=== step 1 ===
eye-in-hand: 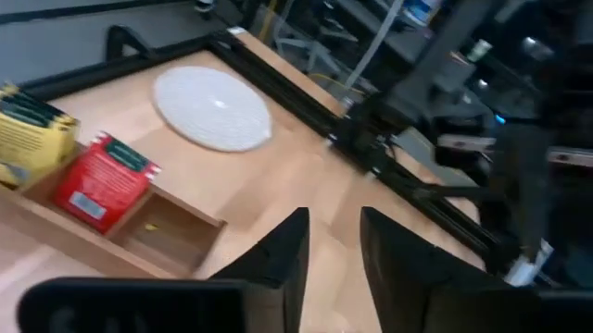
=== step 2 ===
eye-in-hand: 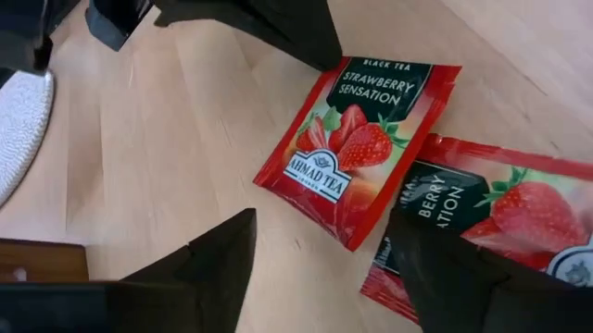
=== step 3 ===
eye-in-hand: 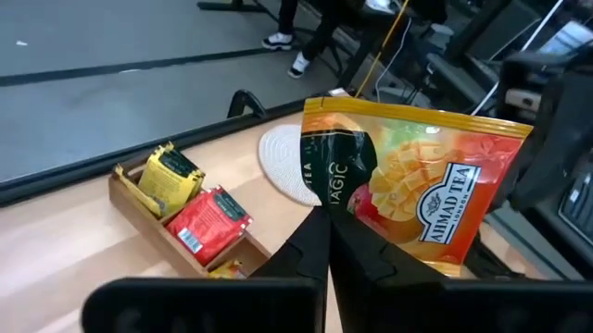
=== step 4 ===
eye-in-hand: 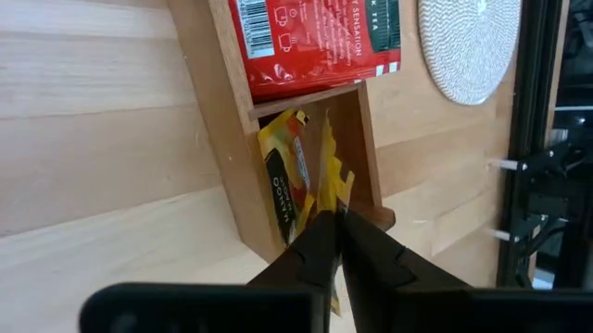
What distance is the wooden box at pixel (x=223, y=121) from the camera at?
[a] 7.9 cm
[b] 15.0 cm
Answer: b
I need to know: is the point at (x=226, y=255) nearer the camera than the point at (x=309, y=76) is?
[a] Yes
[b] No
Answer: b
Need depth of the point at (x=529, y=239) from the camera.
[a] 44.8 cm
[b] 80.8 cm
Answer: a
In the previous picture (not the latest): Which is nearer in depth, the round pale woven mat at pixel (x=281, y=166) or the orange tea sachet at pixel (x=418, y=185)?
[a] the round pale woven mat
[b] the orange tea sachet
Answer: b
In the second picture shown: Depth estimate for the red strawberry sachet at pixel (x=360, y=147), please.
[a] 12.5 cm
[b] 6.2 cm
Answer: a
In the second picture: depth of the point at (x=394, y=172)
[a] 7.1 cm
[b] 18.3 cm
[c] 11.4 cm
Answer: c
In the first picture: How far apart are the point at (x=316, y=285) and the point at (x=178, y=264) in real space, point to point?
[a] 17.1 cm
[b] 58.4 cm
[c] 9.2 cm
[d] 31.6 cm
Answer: a
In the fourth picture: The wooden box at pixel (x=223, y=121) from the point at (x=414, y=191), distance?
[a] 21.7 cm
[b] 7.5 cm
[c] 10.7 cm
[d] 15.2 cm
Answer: a
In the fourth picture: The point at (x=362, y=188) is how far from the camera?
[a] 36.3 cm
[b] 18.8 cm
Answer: b
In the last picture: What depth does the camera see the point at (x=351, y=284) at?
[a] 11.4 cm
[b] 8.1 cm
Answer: b
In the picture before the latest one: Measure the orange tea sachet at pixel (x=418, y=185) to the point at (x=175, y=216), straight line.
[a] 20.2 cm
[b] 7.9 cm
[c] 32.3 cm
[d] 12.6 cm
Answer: c
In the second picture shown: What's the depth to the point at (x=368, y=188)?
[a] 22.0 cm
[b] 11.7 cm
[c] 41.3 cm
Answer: b
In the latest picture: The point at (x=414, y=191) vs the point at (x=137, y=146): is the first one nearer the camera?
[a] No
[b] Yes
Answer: a
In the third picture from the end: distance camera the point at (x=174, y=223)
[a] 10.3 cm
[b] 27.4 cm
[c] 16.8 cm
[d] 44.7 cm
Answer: c
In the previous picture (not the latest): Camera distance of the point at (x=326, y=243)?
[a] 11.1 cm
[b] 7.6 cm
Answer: b
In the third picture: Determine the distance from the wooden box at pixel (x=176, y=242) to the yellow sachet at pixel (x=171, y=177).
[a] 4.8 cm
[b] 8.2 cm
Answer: b
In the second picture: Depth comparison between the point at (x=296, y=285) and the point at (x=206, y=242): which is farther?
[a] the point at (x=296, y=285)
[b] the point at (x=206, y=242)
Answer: a
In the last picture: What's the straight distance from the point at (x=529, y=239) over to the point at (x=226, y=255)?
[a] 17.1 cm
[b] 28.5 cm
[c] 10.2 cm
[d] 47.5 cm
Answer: d
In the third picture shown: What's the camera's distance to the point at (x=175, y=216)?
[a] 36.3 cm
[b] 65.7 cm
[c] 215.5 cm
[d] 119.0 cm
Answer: a
